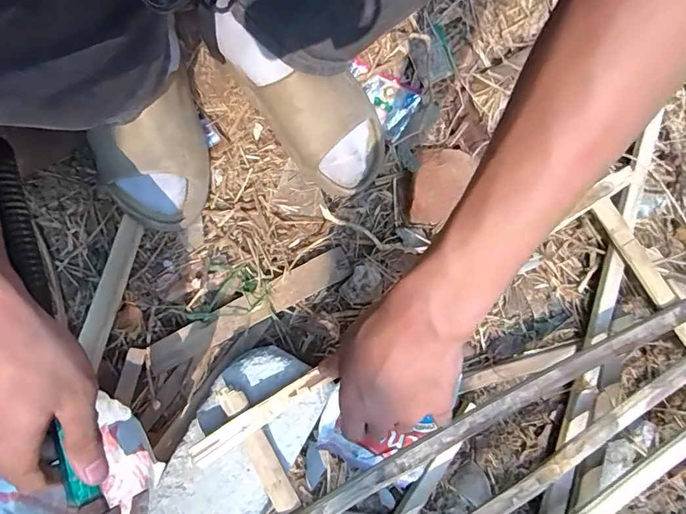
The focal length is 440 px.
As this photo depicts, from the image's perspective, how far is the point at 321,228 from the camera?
1.655 ft

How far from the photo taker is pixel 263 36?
0.406 m

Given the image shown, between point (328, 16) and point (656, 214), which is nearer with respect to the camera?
point (328, 16)

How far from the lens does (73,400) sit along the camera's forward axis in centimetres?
27.9

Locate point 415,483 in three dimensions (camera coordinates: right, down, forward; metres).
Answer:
(0.072, 0.226, 0.439)

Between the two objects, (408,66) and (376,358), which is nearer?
(376,358)

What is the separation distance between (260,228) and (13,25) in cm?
31.5

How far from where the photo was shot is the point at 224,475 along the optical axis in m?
0.390

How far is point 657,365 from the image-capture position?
18.75 inches

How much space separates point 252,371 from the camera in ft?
1.352

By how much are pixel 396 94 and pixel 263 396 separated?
36.4cm

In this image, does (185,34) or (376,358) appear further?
(185,34)

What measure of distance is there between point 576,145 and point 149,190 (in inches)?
16.17

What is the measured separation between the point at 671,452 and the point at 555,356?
0.132m

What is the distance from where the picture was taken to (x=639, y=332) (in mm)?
438

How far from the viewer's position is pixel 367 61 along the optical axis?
51.9 cm

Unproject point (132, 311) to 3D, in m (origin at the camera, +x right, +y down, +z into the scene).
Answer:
(-0.233, 0.060, 0.485)

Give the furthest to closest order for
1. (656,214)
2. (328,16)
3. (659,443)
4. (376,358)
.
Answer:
(656,214) > (659,443) > (328,16) > (376,358)

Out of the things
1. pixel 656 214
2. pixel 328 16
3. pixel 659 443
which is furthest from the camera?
pixel 656 214

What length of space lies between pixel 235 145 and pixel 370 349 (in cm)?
32.6

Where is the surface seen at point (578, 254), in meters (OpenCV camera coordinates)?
(0.269, -0.003, 0.502)

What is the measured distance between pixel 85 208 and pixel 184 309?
16.3 centimetres

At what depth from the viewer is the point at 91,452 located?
0.295m
